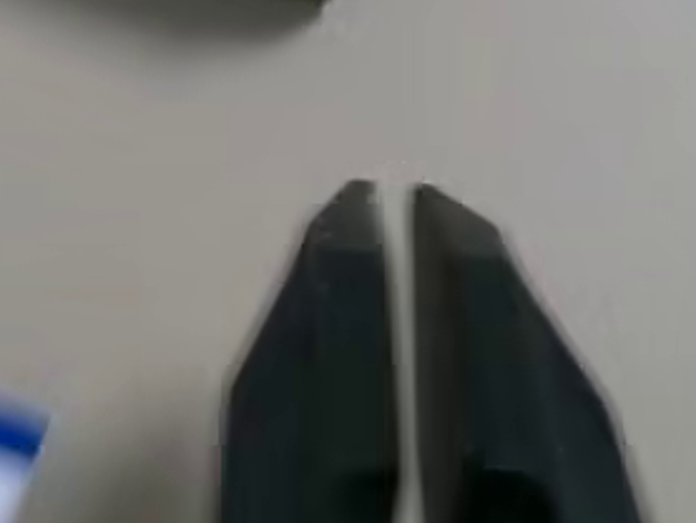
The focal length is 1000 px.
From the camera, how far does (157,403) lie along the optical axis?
0.541 ft

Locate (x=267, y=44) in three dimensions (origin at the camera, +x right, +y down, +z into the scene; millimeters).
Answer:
(-15, -42, 186)

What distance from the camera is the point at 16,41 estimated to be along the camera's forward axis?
0.18 meters

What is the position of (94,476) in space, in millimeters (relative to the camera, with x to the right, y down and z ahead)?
(-41, 34, 161)

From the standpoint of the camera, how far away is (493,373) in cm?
9.1

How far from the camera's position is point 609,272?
0.595ft

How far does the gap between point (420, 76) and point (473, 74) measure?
10mm

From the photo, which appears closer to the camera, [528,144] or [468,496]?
[468,496]

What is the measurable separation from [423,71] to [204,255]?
55 mm

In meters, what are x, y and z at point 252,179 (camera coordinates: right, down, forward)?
(-0.017, -0.015, 0.178)

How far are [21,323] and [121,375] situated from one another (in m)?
0.02

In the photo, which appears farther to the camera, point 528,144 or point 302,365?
point 528,144

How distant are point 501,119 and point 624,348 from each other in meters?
0.05

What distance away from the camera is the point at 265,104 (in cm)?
18.3

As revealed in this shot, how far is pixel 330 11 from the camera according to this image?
19.0cm

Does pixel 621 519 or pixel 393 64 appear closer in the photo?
pixel 621 519

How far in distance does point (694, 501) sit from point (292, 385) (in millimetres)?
106

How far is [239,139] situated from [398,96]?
31 millimetres

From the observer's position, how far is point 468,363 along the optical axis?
9.2 centimetres

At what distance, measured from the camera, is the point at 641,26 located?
0.648 feet

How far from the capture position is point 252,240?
175 mm
